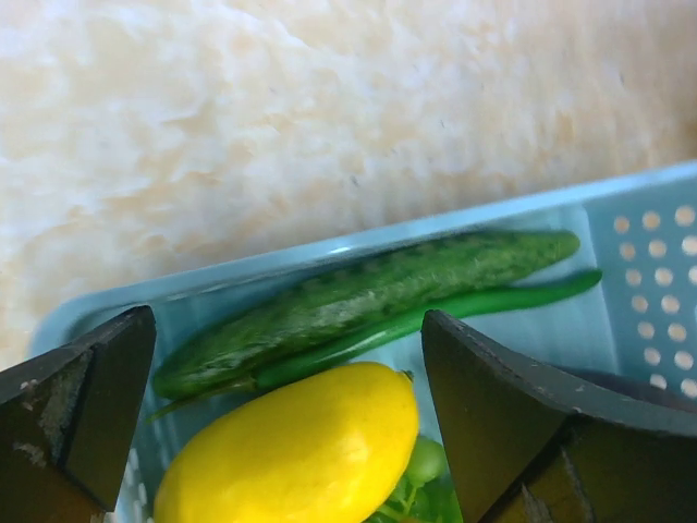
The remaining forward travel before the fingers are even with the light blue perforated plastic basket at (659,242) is 8.0 cm.
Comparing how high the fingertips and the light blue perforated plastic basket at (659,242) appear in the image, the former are lower.
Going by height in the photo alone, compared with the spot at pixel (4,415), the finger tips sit higher.
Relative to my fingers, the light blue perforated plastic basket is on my right.
